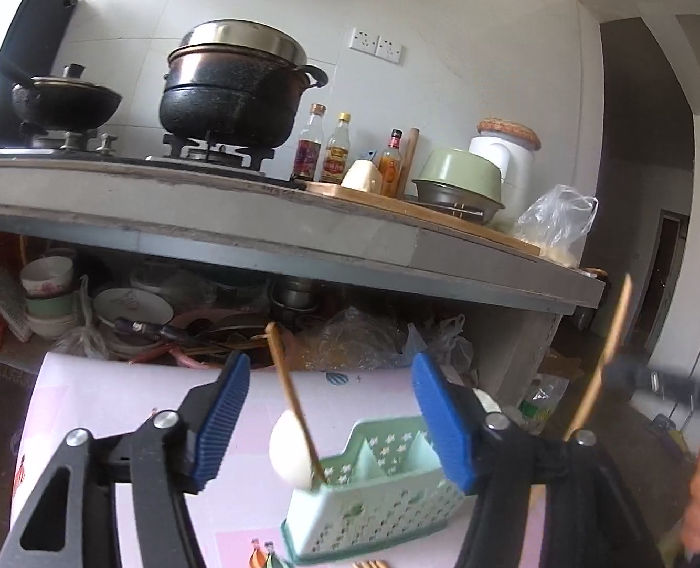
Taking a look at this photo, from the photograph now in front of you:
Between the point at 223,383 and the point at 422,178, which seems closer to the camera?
the point at 223,383

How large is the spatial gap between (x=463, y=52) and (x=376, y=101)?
43.1 centimetres

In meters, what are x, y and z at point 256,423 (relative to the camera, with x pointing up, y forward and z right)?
(-0.184, 0.382, -0.120)

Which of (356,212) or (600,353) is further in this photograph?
(600,353)

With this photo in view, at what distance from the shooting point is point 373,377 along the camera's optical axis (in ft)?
1.841

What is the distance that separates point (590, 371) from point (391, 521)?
3.131 meters

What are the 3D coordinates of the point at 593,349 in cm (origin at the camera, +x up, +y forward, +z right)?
(-79.6, 302.8, 295.9)

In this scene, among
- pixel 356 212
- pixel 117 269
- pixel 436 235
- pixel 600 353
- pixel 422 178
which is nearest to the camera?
pixel 356 212

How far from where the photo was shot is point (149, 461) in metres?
0.055

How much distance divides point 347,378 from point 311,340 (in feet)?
0.441

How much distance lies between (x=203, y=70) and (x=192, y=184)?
23.8 cm

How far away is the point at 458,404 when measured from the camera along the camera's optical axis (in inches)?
3.31

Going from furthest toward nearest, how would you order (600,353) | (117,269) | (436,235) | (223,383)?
1. (600,353)
2. (117,269)
3. (436,235)
4. (223,383)

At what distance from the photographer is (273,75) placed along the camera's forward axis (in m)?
0.435

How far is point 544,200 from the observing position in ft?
2.040

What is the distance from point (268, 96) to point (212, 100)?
9.3 centimetres

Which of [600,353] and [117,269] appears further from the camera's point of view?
[600,353]

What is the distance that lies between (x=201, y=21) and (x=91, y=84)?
483 mm

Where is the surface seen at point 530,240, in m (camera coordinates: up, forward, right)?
(0.094, 0.634, 0.402)

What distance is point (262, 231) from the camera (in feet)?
1.203

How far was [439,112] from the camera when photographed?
94.0 cm

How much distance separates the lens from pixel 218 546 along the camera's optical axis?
0.203m

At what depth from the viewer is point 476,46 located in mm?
890
